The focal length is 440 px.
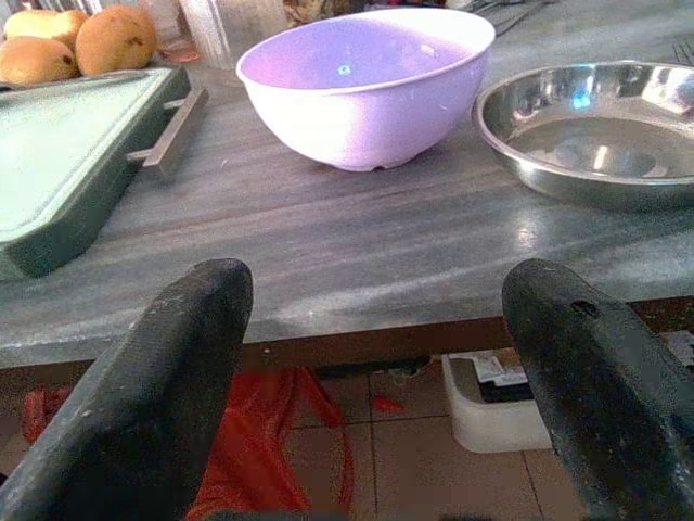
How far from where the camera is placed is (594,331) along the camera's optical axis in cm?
7.1

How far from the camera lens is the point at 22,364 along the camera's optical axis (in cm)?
19.7

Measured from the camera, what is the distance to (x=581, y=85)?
0.851 feet

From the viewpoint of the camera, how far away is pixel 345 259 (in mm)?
203

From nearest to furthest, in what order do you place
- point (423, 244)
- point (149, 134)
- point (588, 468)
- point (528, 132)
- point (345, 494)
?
point (588, 468) → point (423, 244) → point (528, 132) → point (149, 134) → point (345, 494)

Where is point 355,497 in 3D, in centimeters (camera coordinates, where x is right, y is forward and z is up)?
(0.8, 80.8, -44.3)

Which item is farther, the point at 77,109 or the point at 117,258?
the point at 77,109

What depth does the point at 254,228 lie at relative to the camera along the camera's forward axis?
23.2cm

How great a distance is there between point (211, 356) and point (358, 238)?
5.56 inches

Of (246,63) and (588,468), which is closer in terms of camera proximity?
(588,468)

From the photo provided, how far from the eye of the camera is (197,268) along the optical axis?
9.3cm

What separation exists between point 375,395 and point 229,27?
2.481 ft

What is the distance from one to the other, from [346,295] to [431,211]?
6.7 centimetres

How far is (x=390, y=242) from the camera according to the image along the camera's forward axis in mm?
207

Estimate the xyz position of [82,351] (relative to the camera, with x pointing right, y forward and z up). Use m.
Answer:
(-0.118, 0.193, -0.041)

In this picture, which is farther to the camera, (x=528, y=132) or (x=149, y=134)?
(x=149, y=134)

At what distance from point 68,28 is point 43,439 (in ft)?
1.876

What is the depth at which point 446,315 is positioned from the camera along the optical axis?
0.600ft

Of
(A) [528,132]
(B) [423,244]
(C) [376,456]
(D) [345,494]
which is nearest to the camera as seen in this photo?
(B) [423,244]

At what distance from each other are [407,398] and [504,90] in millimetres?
777

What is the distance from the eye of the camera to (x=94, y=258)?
230mm

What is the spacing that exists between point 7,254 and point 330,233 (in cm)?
15.7

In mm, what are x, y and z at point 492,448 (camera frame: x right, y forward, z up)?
(270, 833, -364)
